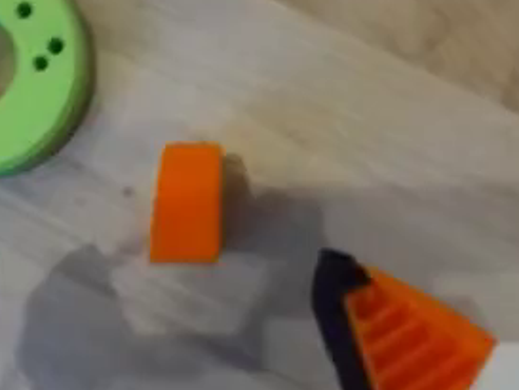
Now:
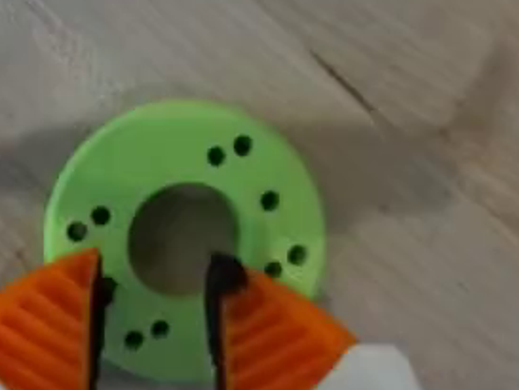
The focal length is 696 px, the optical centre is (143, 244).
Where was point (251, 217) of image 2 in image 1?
[14, 27]
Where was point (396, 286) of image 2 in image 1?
[167, 63]
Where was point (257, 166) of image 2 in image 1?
out of view
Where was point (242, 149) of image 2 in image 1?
out of view
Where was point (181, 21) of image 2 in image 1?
out of view
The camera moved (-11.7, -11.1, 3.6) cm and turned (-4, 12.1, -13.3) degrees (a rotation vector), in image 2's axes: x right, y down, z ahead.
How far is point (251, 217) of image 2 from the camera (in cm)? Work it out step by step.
In image 1: (14, 27)
Lens distortion: small
Without the rotation = (14, 27) rotated by (4, -12.1, 13.3) degrees = (-85, -86)
Parallax in x = -85 - 251 = -336 px
Pixels from centre = -85 - 143 = -228 px
Depth = (focal length * move right - pixels from centre * move ahead) / parallax = (696 * (-11.7) - (-228) * 3.6) / (-336) = (-8143.2 - (-820.8)) / (-336) = -7322.4 / (-336) = 21.8 cm
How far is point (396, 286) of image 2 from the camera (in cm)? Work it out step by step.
In image 1: (167, 63)
Lens distortion: small
Without the rotation = (167, 63) rotated by (4, -12.1, 13.3) degrees = (67, 2)
Parallax in x = 67 - 396 = -329 px
Pixels from centre = 67 - 143 = -76 px
Depth = (focal length * move right - pixels from centre * move ahead) / parallax = (696 * (-11.7) - (-76) * 3.6) / (-329) = (-8143.2 - (-273.6)) / (-329) = -7869.6 / (-329) = 23.9 cm
